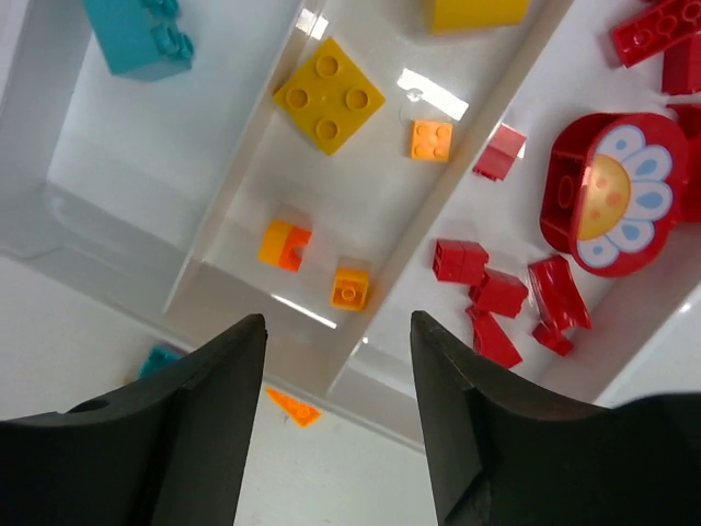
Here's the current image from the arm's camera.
If a marble started at the white tray at (139, 218) and rolled straight toward the left edge of the photo, would it cross the photo's centre line? Answer: No.
If an object sitting exactly at the photo's centre swapped places with the white tray at (139, 218), which way would the white tray at (139, 218) move, right or left? Answer: Right.
